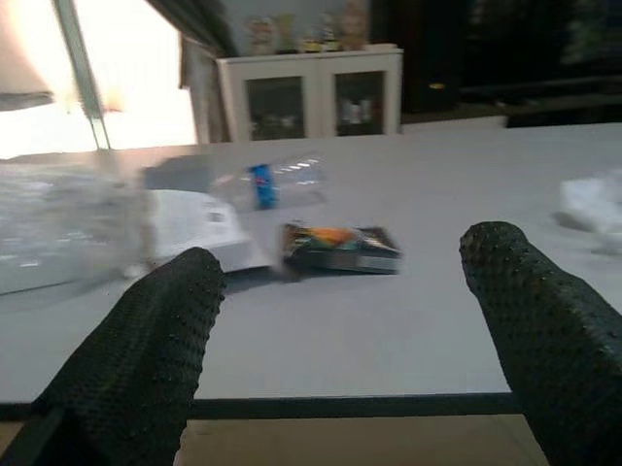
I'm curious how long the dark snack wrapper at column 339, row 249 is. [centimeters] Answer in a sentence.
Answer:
The true length of the dark snack wrapper at column 339, row 249, not its pixel size, is 9.4 cm.
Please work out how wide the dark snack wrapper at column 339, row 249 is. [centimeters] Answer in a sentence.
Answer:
The width across the dark snack wrapper at column 339, row 249 works out to 3.5 cm.
